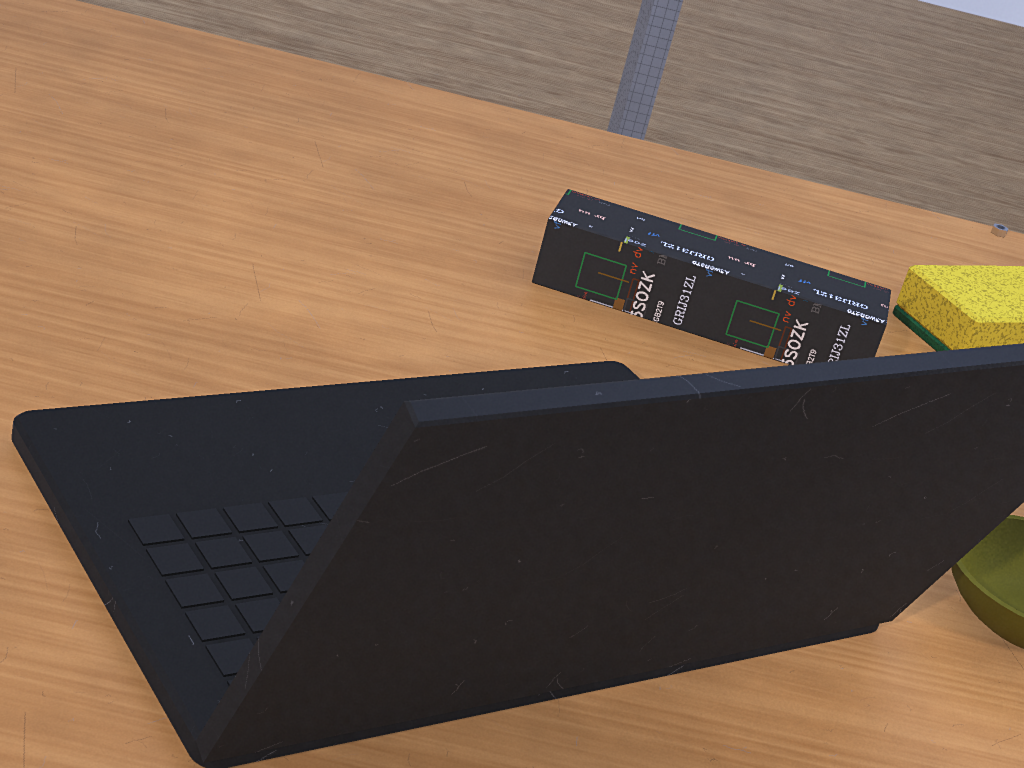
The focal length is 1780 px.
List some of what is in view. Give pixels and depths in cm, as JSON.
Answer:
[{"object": "box", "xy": [708, 284], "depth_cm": 92.4}]

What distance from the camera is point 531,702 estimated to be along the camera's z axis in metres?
0.634

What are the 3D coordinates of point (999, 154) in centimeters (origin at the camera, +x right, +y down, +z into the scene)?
(113.9, -53.6, 414.6)

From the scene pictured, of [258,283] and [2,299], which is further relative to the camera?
[258,283]

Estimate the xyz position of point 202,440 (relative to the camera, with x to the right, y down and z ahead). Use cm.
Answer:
(-12.5, 2.3, 71.7)

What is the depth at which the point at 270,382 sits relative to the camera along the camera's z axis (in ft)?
2.604

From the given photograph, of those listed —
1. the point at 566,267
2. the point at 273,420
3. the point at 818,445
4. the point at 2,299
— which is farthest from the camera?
the point at 566,267

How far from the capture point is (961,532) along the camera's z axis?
664 mm

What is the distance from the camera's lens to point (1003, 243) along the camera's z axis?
1169 mm

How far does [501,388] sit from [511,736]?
0.228 meters

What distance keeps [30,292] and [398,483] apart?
415 mm

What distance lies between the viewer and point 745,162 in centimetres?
369.5

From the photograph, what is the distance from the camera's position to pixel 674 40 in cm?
434.9

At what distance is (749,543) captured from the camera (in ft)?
1.926

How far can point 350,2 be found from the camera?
4024mm

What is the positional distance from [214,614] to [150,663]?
0.033 meters

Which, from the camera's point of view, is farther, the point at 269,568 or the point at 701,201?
the point at 701,201

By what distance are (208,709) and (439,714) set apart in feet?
0.267
